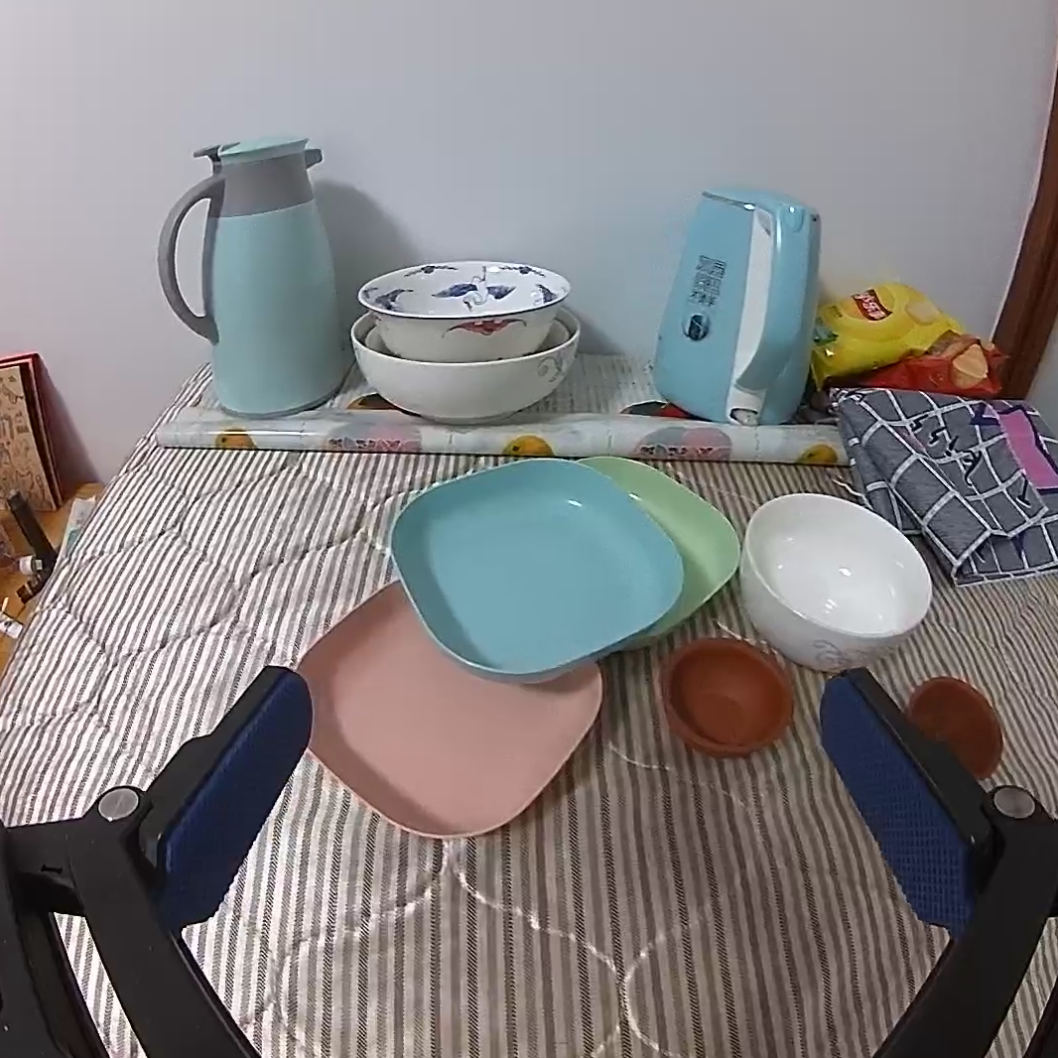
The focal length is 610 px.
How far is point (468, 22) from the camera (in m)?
0.426
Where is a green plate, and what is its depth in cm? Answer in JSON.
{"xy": [707, 541], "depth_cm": 40.0}
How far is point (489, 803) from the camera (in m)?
0.264
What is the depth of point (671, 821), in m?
0.267
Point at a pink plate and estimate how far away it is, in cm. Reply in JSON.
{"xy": [448, 751], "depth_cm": 28.4}
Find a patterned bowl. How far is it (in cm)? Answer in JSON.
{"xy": [454, 326], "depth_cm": 42.8}
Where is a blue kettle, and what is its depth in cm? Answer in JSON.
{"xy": [271, 321], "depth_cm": 45.2}
